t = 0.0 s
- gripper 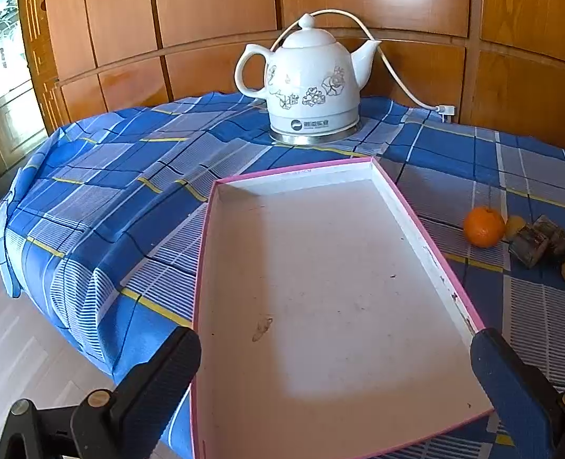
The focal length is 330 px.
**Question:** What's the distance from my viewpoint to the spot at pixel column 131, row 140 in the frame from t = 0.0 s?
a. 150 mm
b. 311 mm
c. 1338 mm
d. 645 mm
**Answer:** d. 645 mm

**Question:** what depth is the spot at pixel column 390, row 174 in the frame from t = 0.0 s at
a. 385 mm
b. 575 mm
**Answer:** a. 385 mm

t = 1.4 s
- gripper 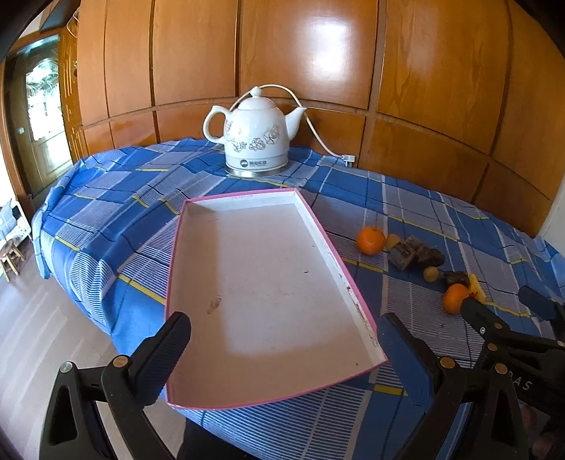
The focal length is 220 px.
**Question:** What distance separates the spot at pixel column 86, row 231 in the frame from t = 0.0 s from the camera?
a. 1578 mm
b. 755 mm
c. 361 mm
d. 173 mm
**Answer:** c. 361 mm

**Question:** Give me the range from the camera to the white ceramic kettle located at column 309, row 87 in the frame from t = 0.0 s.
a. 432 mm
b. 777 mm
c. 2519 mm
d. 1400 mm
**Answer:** a. 432 mm

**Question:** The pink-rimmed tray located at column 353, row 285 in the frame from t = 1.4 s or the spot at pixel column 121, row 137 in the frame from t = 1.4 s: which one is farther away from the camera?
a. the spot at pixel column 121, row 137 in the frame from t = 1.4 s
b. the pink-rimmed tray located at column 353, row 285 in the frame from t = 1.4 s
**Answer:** a. the spot at pixel column 121, row 137 in the frame from t = 1.4 s

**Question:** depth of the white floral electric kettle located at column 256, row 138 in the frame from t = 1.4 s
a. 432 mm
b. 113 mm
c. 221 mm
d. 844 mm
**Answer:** a. 432 mm

